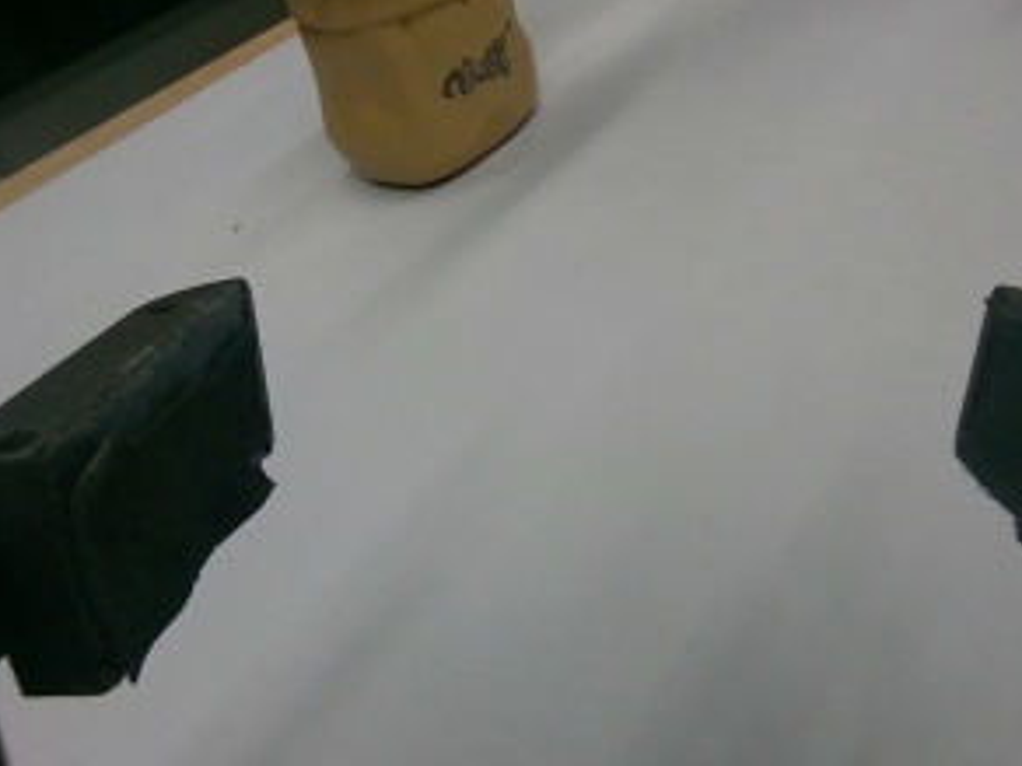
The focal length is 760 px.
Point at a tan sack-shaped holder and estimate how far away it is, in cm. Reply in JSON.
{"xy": [414, 36], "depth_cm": 24.7}
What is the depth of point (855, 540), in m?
0.150
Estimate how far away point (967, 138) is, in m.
0.235
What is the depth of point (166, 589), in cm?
7.7
